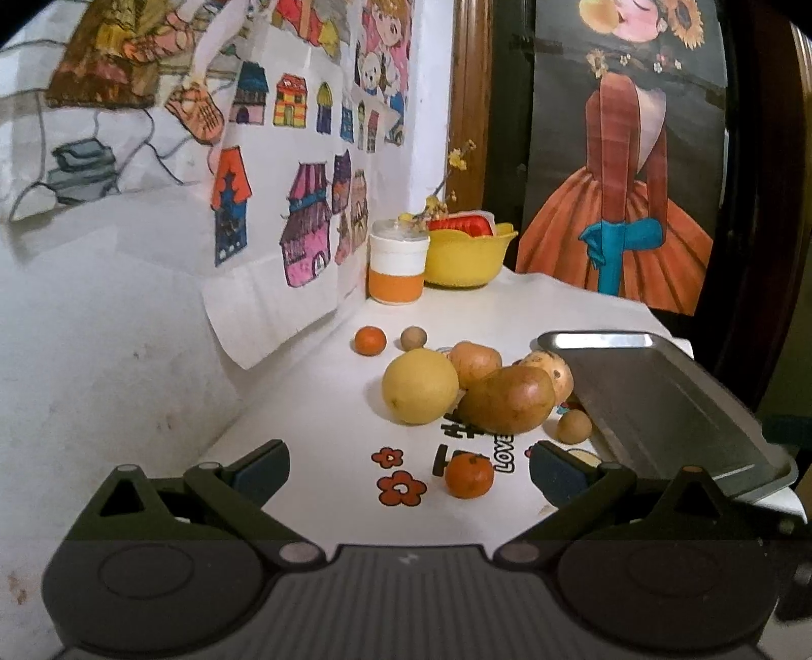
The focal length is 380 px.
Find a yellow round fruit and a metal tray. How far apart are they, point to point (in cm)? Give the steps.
Yellow round fruit: pixel (418, 386), depth: about 26.3 cm
Metal tray: pixel (664, 416), depth: about 30.2 cm
Difference in the image plane: about 24.4 cm
Depth difference = 30.2 - 26.3 = 3.9 cm
Distance = sqrt(difference in the image plane^2 + depth difference^2) = sqrt(24.4^2 + 3.9^2) = 24.7 cm
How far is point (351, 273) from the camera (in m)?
0.449
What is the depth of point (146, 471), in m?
0.178
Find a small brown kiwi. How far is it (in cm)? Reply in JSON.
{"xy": [573, 429], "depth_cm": 26.4}
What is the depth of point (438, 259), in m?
0.556
